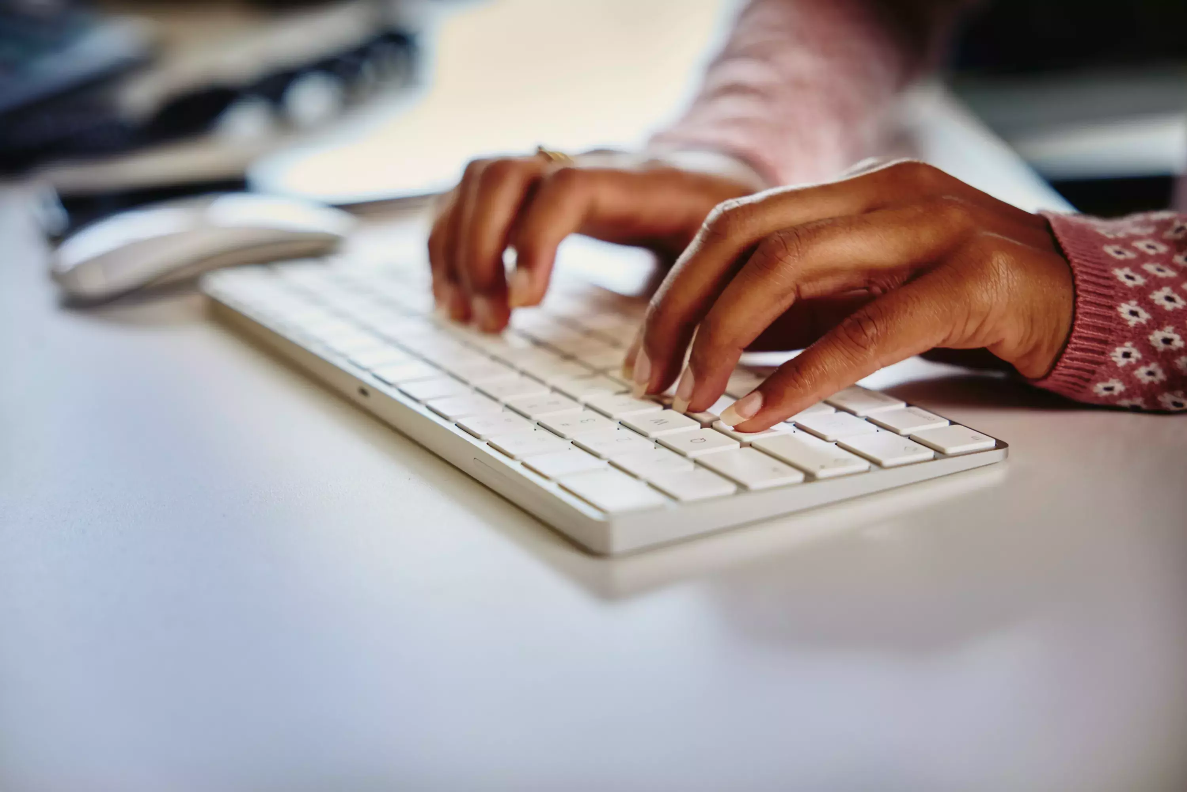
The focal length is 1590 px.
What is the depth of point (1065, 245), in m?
0.42
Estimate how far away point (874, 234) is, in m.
0.41
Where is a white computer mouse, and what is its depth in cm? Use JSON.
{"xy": [192, 242], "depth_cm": 57.2}
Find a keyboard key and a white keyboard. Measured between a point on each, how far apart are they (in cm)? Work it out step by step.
Keyboard key: pixel (751, 468), depth: about 36.7 cm
White keyboard: pixel (577, 410), depth: about 40.4 cm
Difference in the image plane: about 4.3 cm
Depth difference = 40.4 - 36.7 = 3.7 cm
Total distance = sqrt(difference in the image plane^2 + depth difference^2) = sqrt(4.3^2 + 3.7^2) = 5.7 cm
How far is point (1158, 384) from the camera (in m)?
0.42
